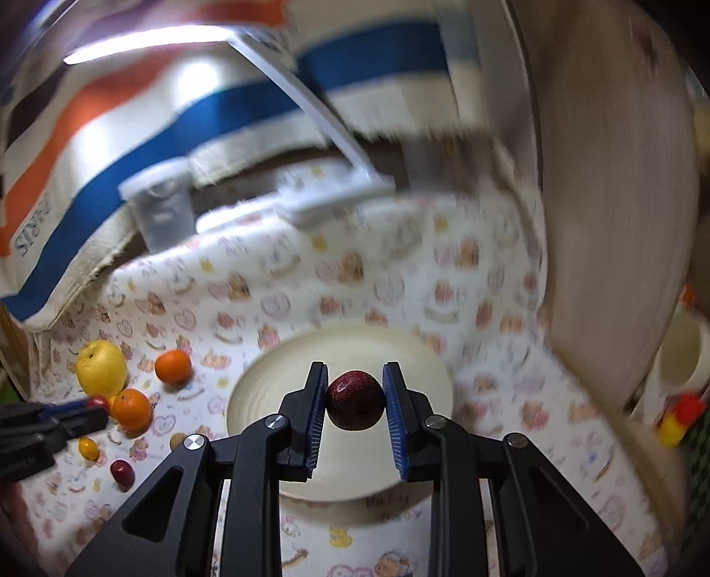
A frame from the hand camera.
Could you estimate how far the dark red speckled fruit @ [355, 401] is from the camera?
~10.5 centimetres

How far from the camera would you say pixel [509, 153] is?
~25.4 centimetres

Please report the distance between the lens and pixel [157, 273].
~27.3 centimetres

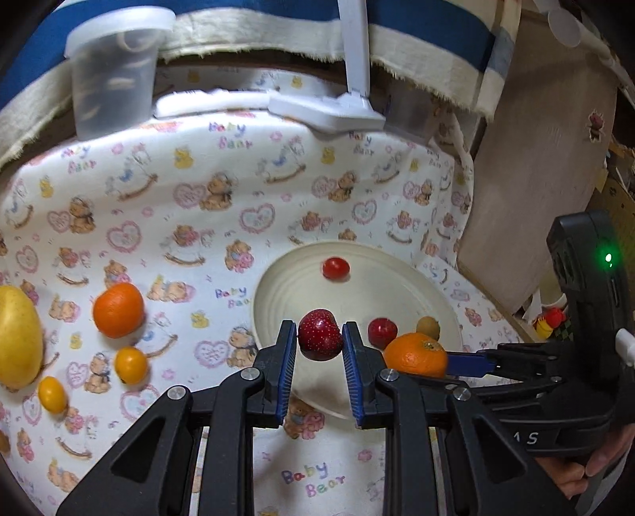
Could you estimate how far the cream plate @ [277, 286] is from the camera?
~22.4 centimetres

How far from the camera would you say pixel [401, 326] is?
~22.4 centimetres

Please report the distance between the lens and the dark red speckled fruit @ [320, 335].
~11.2 centimetres

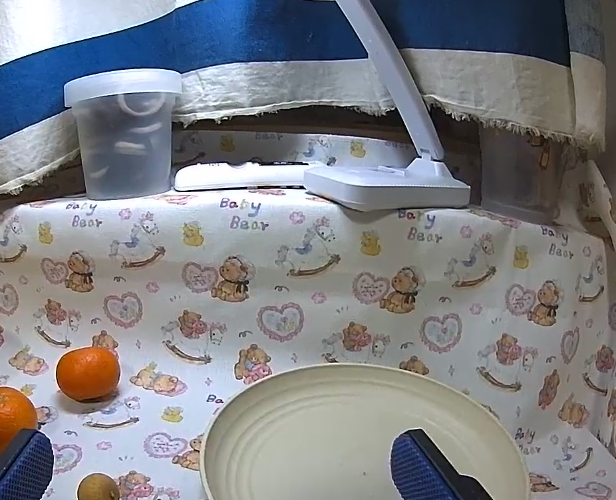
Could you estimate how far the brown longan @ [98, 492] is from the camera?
~16.1 centimetres

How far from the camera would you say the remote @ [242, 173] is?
~34.6 centimetres

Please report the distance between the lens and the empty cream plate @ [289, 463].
~22.2 centimetres

